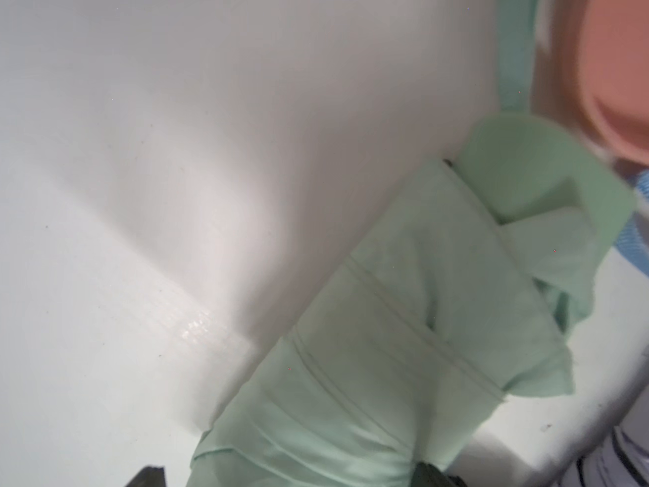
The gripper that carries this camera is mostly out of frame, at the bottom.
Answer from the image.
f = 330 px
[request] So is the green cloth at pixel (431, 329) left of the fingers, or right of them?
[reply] right
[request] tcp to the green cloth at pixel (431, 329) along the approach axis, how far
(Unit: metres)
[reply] 0.021
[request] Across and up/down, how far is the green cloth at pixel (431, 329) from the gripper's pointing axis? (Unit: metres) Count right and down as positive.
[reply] (0.042, -0.034)
